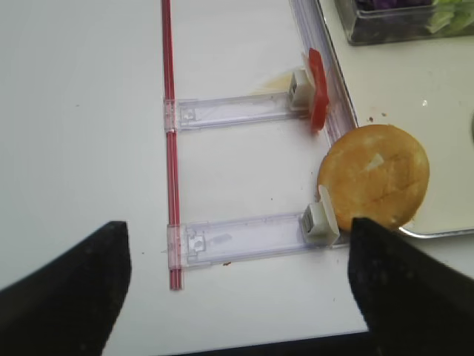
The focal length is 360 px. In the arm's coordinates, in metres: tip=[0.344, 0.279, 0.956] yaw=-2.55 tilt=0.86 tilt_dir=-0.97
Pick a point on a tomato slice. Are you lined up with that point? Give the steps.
Tomato slice: pixel (320, 105)
Going straight down, the gripper lands at: (239, 309)
Gap right in the image ≈ 0.075 m
Gap up in the image ≈ 0.166 m
Image right, in the arm's axes = (cos(yaw), sin(yaw)) = (cos(-2.55), sin(-2.55)) = (-0.830, -0.558)
Image up, in the arm's axes = (-sin(yaw), cos(yaw)) = (0.558, -0.830)
Move = gap right × image right + gap up × image up = 0.075 × (-0.830, -0.558) + 0.166 × (0.558, -0.830) = (0.030, -0.180) m
New position = tip + move = (0.344, 0.279) + (0.030, -0.180) = (0.374, 0.099) m
Length of the move = √(0.030² + (-0.180)²) = 0.182 m
Lined up (within 0.02 m)? 0.182 ≥ 0.02, so no
